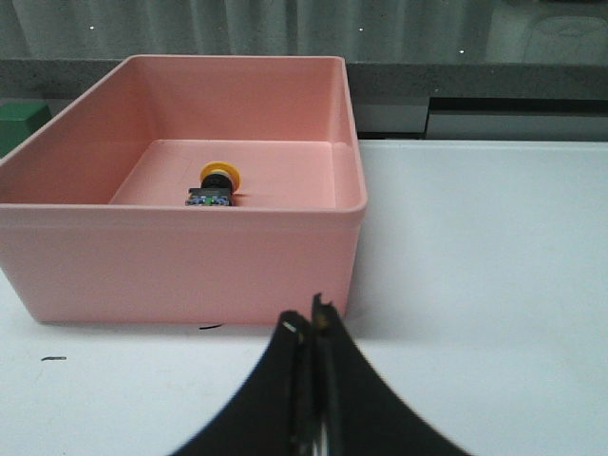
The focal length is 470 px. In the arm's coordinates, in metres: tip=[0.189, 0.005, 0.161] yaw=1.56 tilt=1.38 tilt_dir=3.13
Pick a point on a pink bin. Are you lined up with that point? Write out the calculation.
Pink bin: at (181, 267)
Spot straight below the gripper: below the picture
Error right in the picture: about -0.081 m
Error up in the picture: about 0.149 m
Picture right, in the arm's axes = (cos(yaw), sin(yaw)) = (cos(1.56), sin(1.56)) = (0.011, 1.000)
Picture up, in the arm's axes = (-sin(yaw), cos(yaw)) = (-1.000, 0.011)
Move = error right * picture right + error up * picture up = -0.081 * (0.011, 1.000) + 0.149 * (-1.000, 0.011) = (-0.150, -0.079) m
Goal = tip + move = (0.189, 0.005) + (-0.150, -0.079) = (0.039, -0.074) m
Distance to move = sqrt((-0.150)^2 + (-0.079)^2) = 0.170 m
Lined up (within 0.02 m)? 0.170 >= 0.02, so no
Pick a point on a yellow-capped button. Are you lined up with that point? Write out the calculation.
Yellow-capped button: at (217, 183)
Spot straight below the gripper: below the picture
Error right in the picture: about -0.083 m
Error up in the picture: about 0.295 m
Picture right, in the arm's axes = (cos(yaw), sin(yaw)) = (cos(1.56), sin(1.56)) = (0.011, 1.000)
Picture up, in the arm's axes = (-sin(yaw), cos(yaw)) = (-1.000, 0.011)
Move = error right * picture right + error up * picture up = -0.083 * (0.011, 1.000) + 0.295 * (-1.000, 0.011) = (-0.296, -0.080) m
Goal = tip + move = (0.189, 0.005) + (-0.296, -0.080) = (-0.107, -0.075) m
Distance to move = sqrt((-0.296)^2 + (-0.080)^2) = 0.307 m
Lined up (within 0.02 m)? 0.307 >= 0.02, so no
